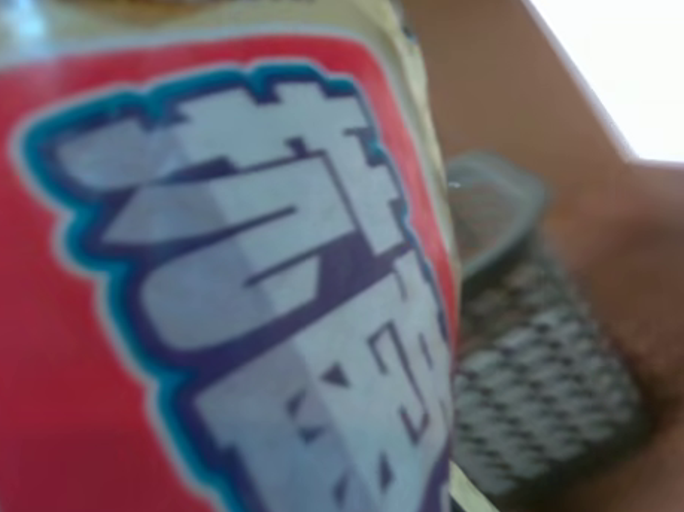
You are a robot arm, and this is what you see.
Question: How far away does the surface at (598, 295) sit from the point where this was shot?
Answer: Somewhere near 68.8 centimetres.

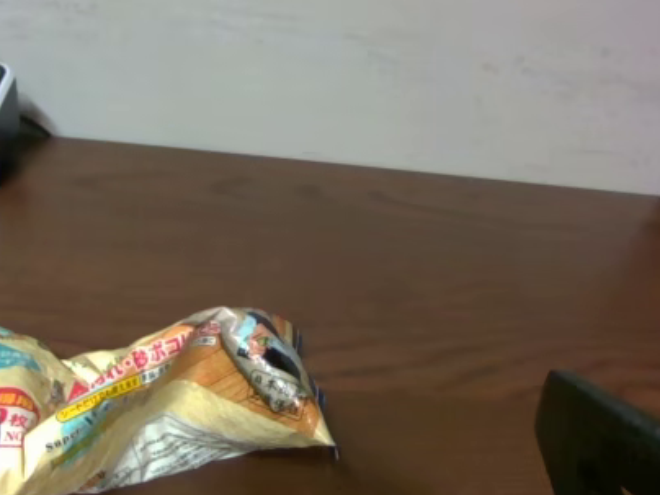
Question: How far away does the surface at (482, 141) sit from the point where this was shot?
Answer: Somewhere near 64.8 centimetres.

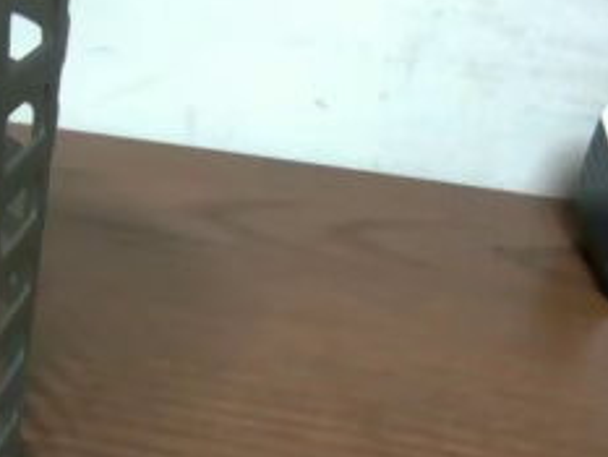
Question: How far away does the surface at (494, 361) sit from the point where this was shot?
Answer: Somewhere near 43.7 centimetres.

